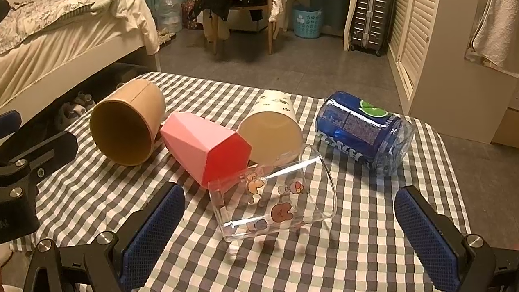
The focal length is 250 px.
If this image were shown on a transparent display and viewed from its front, is the brown paper cup at (125, 122) to the right or left of the white cup at (273, 133)? left
Suppose the brown paper cup at (125, 122) gets towed away from the blue bottle at (376, 137). Which side of the brown paper cup at (125, 122) is at the front, right or left? left
If a spotlight crossed the photo starting at the left edge, would it light the blue bottle at (376, 137) after or before lighting the centre? after
